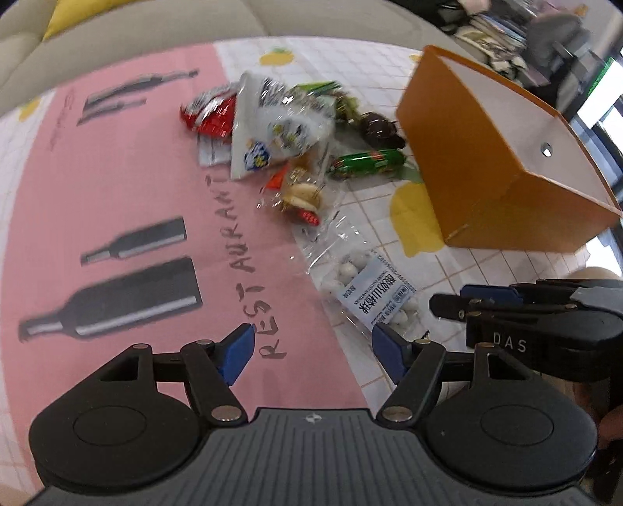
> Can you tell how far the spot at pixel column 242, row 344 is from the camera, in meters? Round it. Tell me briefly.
0.12 m, roughly.
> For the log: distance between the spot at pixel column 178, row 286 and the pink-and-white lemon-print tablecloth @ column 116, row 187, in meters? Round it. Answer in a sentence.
I'd say 0.13 m.
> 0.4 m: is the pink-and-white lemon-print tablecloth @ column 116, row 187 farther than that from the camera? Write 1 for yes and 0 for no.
0
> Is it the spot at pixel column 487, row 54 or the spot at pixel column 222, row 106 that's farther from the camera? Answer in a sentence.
I think the spot at pixel column 487, row 54.
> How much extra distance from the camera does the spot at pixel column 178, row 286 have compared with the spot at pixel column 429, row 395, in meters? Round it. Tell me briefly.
Roughly 0.13 m farther from the camera.
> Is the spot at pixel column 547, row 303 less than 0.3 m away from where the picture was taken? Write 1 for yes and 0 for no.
1
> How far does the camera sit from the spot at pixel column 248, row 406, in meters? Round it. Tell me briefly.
Close to 0.17 m.
